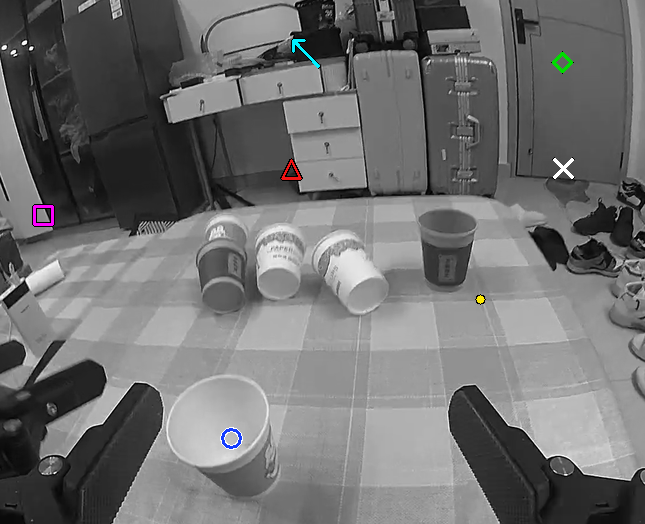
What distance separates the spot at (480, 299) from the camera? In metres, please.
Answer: approximately 0.40 m
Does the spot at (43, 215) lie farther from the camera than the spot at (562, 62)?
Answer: yes
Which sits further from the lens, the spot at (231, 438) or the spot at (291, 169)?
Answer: the spot at (291, 169)
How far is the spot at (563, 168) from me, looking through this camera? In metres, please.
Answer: approximately 2.18 m
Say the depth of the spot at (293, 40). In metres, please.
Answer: approximately 1.61 m
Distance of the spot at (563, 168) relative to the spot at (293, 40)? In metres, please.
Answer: approximately 2.05 m
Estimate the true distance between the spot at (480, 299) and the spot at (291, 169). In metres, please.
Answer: approximately 2.18 m
